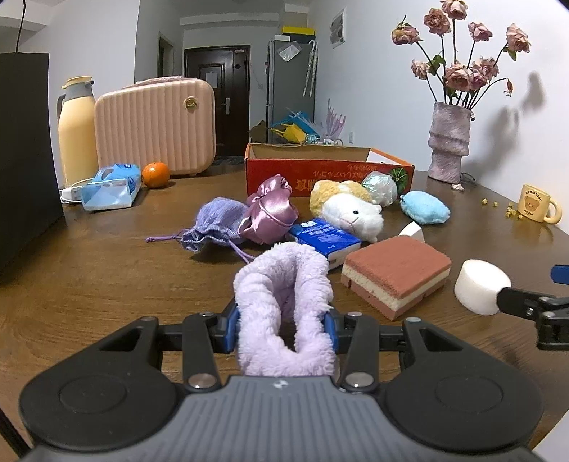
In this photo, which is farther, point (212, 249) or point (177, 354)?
point (212, 249)

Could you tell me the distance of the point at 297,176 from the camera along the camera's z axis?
0.461m

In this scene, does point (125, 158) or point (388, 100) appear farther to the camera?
point (388, 100)

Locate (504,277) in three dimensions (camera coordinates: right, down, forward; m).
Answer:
(0.224, 0.045, 0.203)

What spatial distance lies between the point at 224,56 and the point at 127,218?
4732 millimetres

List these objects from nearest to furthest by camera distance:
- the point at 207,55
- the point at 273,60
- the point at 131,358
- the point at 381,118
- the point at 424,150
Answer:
1. the point at 131,358
2. the point at 424,150
3. the point at 381,118
4. the point at 273,60
5. the point at 207,55

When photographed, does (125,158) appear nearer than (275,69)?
Yes

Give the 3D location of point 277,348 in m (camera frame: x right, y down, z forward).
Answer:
(-0.003, 0.046, 0.099)

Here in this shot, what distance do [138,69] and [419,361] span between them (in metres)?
3.135

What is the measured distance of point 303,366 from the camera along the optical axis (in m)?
0.093

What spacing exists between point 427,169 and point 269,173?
0.965 m

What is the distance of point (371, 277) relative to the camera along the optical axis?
8.48 inches

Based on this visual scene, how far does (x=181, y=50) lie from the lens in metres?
3.618

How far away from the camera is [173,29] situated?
119.28 inches

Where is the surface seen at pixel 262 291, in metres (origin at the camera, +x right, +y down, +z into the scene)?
(-0.011, 0.029, 0.128)

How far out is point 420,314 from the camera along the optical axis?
8.26 inches

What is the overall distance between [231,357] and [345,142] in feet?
7.054

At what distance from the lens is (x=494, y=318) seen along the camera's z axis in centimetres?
19.4

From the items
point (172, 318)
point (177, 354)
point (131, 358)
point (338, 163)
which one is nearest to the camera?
point (131, 358)

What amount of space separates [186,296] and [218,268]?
5.1 cm

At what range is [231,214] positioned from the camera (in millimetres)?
309

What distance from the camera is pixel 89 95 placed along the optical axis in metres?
0.507

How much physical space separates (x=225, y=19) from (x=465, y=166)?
4.487 meters
